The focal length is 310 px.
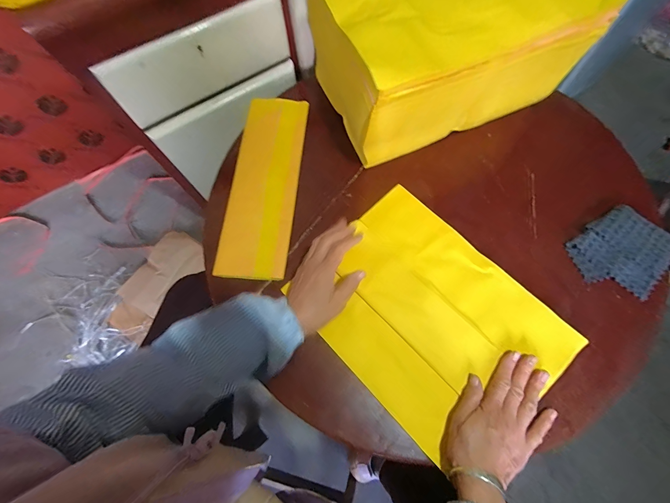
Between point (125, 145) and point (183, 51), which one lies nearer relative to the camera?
point (183, 51)

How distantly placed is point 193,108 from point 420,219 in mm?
505

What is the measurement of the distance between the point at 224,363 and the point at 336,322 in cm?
17.0

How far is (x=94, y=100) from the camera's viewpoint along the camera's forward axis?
101.4 cm

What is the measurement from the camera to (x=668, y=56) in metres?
1.272

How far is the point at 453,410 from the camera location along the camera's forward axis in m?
0.414

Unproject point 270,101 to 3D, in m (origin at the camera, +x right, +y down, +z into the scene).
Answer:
(-0.124, -0.288, 0.589)

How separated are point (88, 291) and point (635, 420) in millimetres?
1861

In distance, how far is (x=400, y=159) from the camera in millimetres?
565

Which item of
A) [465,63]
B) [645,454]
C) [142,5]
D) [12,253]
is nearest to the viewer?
[465,63]

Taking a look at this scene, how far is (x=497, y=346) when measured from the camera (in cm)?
44.1

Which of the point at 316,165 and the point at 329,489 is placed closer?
the point at 316,165

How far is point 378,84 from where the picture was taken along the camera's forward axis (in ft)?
1.218

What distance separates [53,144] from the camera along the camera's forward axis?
1046 mm

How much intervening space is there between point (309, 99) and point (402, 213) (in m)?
0.313

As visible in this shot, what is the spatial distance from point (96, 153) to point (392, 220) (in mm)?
1214

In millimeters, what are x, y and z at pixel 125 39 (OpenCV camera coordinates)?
(-336, -340, 491)

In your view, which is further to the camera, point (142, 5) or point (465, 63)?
point (142, 5)

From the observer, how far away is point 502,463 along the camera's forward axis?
0.367 meters

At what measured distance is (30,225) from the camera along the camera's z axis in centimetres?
110.8

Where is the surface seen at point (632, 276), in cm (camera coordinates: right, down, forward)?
(45.3, 3.8, 46.6)

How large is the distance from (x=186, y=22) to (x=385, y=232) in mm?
479

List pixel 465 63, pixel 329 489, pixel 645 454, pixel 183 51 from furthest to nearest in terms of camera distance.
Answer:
pixel 645 454 > pixel 329 489 > pixel 183 51 > pixel 465 63
